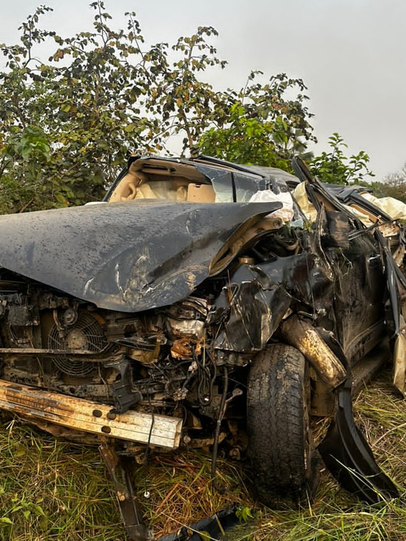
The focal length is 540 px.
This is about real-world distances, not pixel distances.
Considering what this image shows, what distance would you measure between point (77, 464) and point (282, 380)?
120 centimetres

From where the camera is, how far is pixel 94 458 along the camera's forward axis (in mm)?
2782

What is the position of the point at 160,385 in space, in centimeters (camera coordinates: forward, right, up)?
(227, -18, -49)

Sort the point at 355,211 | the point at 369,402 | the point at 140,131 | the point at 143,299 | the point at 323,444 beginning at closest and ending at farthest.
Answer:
the point at 143,299
the point at 323,444
the point at 369,402
the point at 355,211
the point at 140,131

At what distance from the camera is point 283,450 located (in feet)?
7.73

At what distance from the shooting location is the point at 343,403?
2.65 meters

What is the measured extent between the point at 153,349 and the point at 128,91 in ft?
19.1

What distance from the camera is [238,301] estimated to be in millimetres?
2317

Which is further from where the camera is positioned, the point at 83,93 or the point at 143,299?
the point at 83,93

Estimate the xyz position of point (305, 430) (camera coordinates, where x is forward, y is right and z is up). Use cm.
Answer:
(237, 46, -72)

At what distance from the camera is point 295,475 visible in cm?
238

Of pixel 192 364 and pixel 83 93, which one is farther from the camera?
pixel 83 93

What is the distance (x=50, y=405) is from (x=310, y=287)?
1.40m

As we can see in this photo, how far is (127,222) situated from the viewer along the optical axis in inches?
103

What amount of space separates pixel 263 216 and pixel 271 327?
0.61 metres

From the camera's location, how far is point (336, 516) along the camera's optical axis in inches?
88.3

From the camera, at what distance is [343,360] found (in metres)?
2.67

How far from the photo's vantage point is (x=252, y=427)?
7.90ft

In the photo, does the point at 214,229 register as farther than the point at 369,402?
No

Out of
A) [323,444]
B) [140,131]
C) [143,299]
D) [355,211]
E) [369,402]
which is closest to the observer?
[143,299]

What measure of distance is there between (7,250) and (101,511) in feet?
4.40

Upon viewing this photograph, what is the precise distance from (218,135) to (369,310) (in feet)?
10.9

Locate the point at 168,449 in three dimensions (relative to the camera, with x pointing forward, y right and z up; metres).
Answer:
(2.16, -0.14, -0.73)
